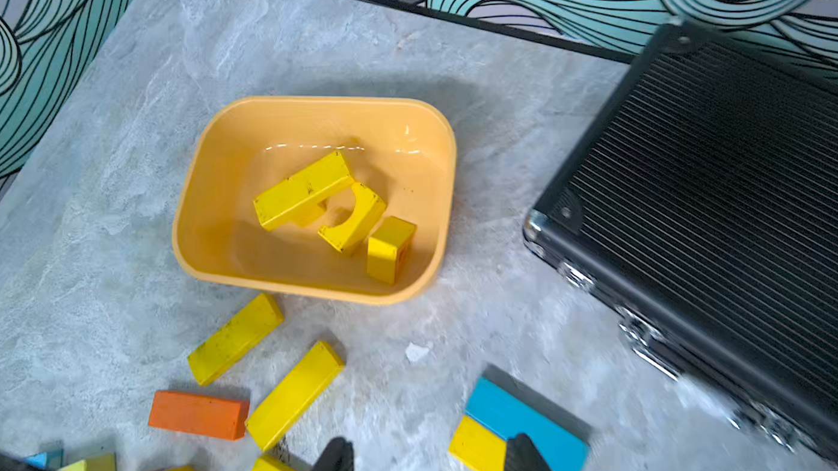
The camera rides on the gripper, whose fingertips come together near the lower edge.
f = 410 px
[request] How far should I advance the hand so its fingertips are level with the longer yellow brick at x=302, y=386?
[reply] About 18.6 cm.
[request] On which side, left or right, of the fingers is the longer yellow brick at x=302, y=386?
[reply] Left.
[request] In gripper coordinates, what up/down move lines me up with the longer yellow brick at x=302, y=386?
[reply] Down: 17.7 cm.
